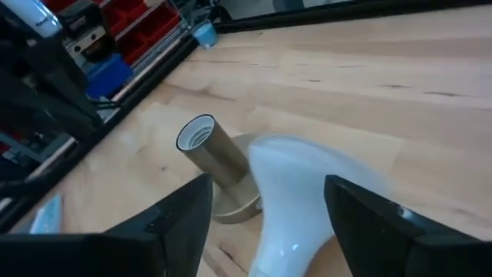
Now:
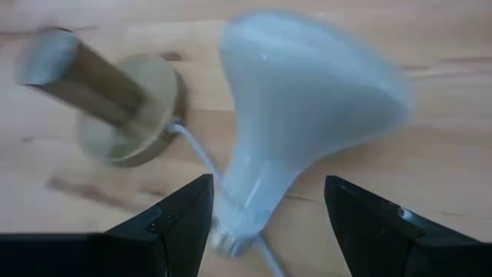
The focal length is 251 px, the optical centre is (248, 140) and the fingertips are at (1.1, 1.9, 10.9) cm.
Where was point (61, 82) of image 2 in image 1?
[197, 149]
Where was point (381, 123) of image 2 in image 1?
out of view
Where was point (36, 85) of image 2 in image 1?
[182, 150]
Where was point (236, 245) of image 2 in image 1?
out of view
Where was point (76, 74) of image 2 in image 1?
[207, 145]
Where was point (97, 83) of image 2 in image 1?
[219, 154]
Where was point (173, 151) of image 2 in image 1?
[251, 224]
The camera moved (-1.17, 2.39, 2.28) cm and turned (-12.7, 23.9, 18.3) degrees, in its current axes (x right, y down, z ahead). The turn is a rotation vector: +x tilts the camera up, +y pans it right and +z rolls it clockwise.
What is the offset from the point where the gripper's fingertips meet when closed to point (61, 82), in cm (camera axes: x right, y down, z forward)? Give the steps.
Same point in image 1: (197, 149)
Lens distortion: small
With the camera's turn undone = (197, 149) rotated by (12.7, -23.9, -18.3) degrees = (67, 128)
Parallax in y = 128 − 82 = 46 px
Pixels from centre = 128 − 140 = -12 px
Depth = (focal length × move down − pixels from centre × move ahead) / parallax = (251 × 2.39 − (-12) × 2.28) / 46 = (599.89 − (-27.36)) / 46 = 627.25 / 46 = 13.6 cm
Right of the camera = (x − centre x) × depth / focal length = (61 − 248) × 13.6 / 251 = -10.1 cm
Down from the camera = (y − centre y) × depth / focal length = (82 − 140) × 13.6 / 251 = -3.1 cm
From the fingertips = (right, down, depth) − fingertips = (-10.1, -3.1, 13.6) − (1.1, 1.9, 10.9) = (-11.2, -5.0, 2.7) cm
Between the fingers? no
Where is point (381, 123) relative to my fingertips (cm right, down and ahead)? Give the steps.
Same point in image 1: out of view, so can't triangulate
Depth ≈ 12.5 cm
Right of the camera = (x − centre x) × depth / focal length = (381 − 248) × 12.5 / 251 = 6.6 cm
Down from the camera = (y − centre y) × depth / focal length = (123 − 140) × 12.5 / 251 = -0.8 cm
From the fingertips = (right, down, depth) − fingertips = (6.6, -0.8, 12.5) − (1.1, 1.9, 10.9) = (5.5, -2.7, 1.6) cm
Between the fingers? no
